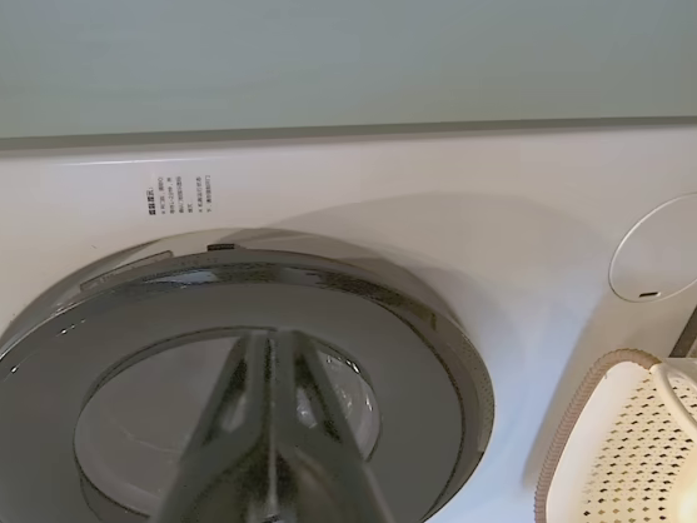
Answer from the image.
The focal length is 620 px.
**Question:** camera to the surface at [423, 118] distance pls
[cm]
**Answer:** ~43.4 centimeters

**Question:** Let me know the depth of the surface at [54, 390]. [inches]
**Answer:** ~19.2 inches

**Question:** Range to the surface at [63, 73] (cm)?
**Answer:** ~36.1 centimeters

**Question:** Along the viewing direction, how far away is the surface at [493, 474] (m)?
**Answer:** ~0.716 meters

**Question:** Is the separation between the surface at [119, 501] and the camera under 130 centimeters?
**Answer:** Yes

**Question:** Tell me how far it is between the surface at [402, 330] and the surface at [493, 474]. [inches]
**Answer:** ~12.8 inches

